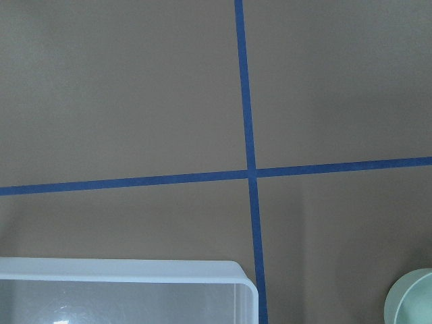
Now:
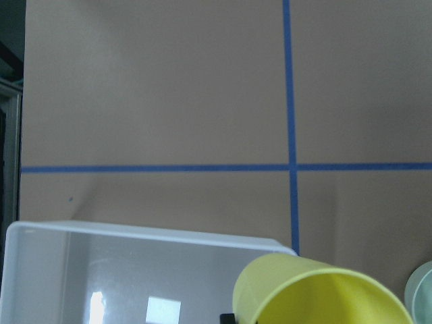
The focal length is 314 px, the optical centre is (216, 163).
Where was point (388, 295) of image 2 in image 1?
out of view
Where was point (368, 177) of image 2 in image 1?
[337, 182]
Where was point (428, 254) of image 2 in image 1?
[407, 265]
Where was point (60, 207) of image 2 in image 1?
out of view
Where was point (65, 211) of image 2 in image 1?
out of view
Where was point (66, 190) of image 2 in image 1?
out of view
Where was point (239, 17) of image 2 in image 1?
out of view
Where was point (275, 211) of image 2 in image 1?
[233, 227]
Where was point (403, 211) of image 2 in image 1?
[377, 219]
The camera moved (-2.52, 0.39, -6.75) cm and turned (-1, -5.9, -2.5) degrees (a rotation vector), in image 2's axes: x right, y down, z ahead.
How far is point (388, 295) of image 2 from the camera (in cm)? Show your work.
Match in image 1: out of view, so can't triangulate
Depth ≈ 17.6 cm
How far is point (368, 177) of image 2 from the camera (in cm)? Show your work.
Match in image 1: (337, 182)
Lens distortion: small
Without the rotation = (337, 182) rotated by (1, 5.9, 2.5) degrees = (375, 183)
Shift in x = 375 − 368 = 7 px, too small to triangulate
Depth ≈ 41.4 cm
